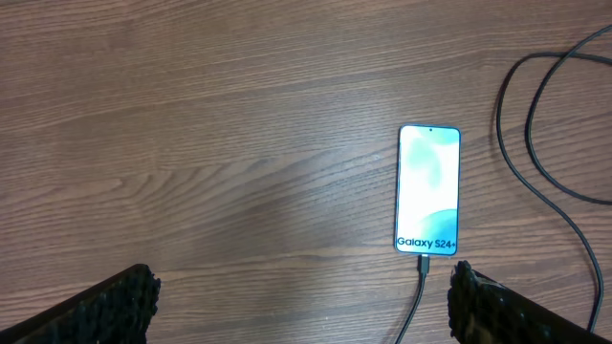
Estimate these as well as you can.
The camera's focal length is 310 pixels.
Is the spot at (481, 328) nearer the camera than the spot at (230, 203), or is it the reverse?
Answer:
the spot at (481, 328)
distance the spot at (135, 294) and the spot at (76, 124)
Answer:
414 mm
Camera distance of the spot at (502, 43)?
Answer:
406 mm
